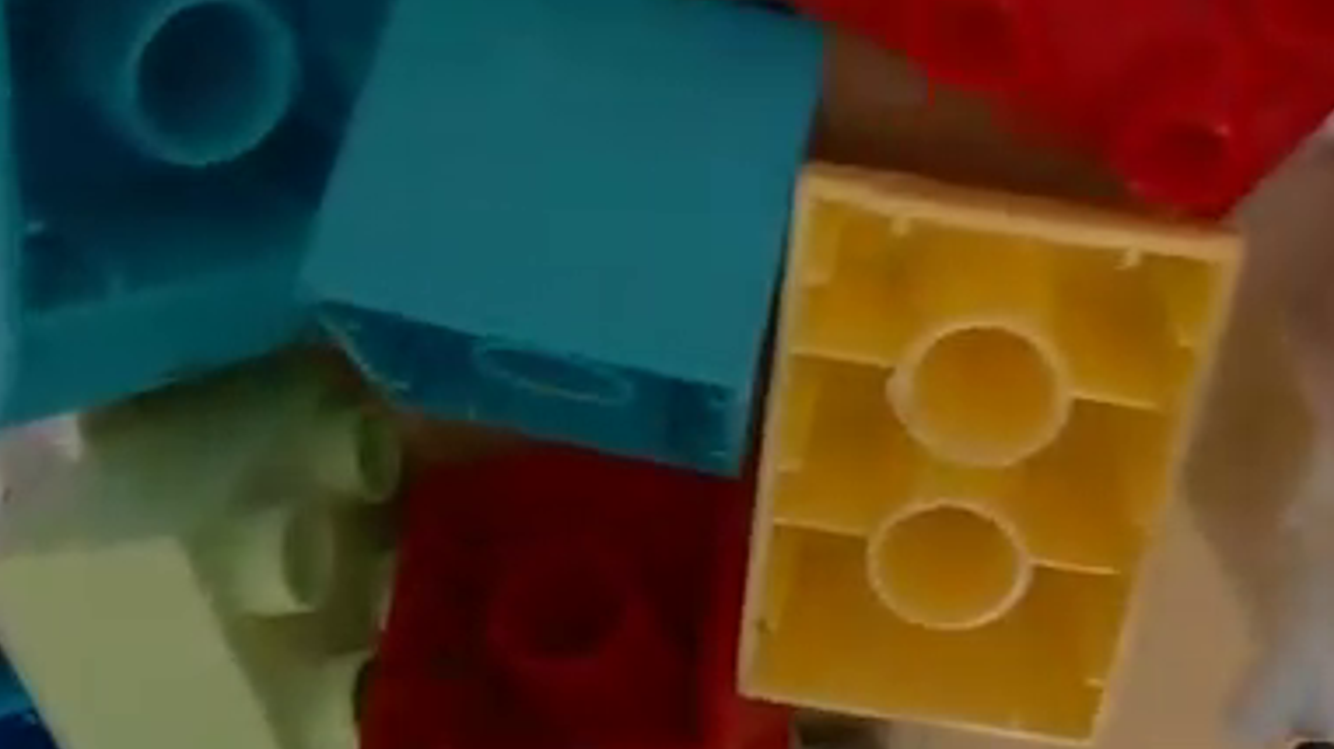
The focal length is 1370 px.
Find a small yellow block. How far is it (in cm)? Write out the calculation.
Location: (989, 355)
Edges: (768, 427), (1169, 491)
Span in pixels = √((1169 − 768)² + (491 − 427)²) = 406 px
Real span ≈ 3.1 cm
Depth = focal length × real span ÷ span in pixels = 1370 × 3.1 ÷ 406 = 10.5 cm
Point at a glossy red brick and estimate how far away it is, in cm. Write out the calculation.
Location: (554, 673)
Edges: (376, 668), (733, 668)
Span in pixels = 733 − 376 = 357 px
Real span ≈ 3.1 cm
Depth = focal length × real span ÷ span in pixels = 1370 × 3.1 ÷ 357 = 11.9 cm
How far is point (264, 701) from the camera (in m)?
0.11
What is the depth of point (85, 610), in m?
0.11
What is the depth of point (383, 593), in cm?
12.6
